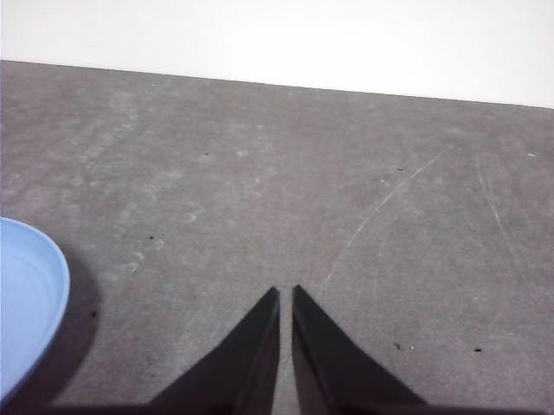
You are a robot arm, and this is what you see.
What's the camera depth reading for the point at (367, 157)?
0.485 m.
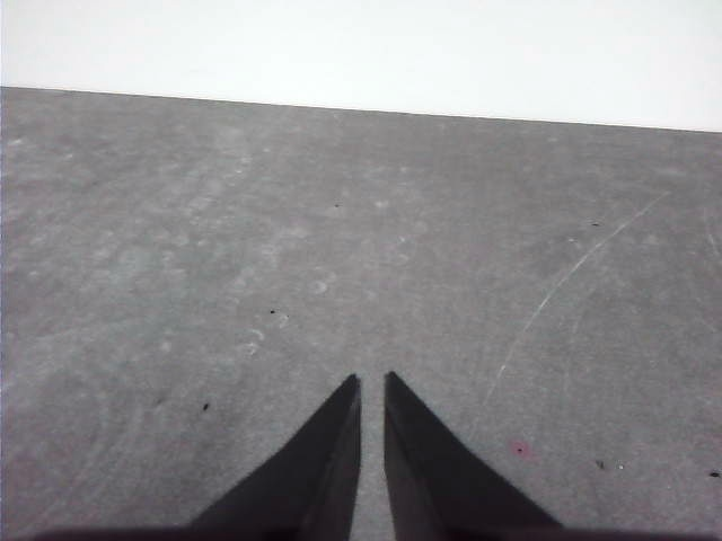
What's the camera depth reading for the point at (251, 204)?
0.456 m.
